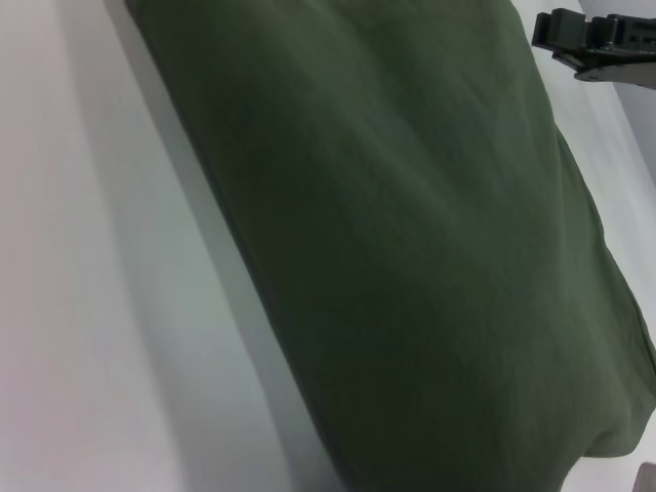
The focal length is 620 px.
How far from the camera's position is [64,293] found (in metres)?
0.144

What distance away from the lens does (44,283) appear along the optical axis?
14.1cm

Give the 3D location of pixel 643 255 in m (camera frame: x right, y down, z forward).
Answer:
(0.303, 0.004, 0.594)

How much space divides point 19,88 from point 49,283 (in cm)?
4.9

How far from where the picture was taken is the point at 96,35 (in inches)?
6.89

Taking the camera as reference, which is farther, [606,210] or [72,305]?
[606,210]

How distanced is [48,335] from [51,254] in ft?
0.061

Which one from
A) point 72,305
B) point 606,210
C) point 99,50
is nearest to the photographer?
point 72,305

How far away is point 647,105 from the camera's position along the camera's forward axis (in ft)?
2.561

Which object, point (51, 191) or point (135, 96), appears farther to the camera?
point (135, 96)

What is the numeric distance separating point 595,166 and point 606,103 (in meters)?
0.169

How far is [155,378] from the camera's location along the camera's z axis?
15.5 centimetres

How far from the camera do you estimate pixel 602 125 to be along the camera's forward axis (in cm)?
64.0

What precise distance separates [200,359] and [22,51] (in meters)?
0.089

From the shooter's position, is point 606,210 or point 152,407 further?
point 606,210

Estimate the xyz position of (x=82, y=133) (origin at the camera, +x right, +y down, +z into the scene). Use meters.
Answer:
(-0.061, -0.030, 0.160)

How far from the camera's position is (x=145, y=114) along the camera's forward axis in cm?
17.9

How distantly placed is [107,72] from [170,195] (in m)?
0.037

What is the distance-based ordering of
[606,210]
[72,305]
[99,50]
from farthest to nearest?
1. [606,210]
2. [99,50]
3. [72,305]

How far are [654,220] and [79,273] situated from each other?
0.688m

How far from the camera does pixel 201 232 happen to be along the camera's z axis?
181 millimetres

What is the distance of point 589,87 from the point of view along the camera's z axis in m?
0.655

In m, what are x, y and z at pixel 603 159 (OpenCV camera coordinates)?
(0.266, -0.087, 0.596)
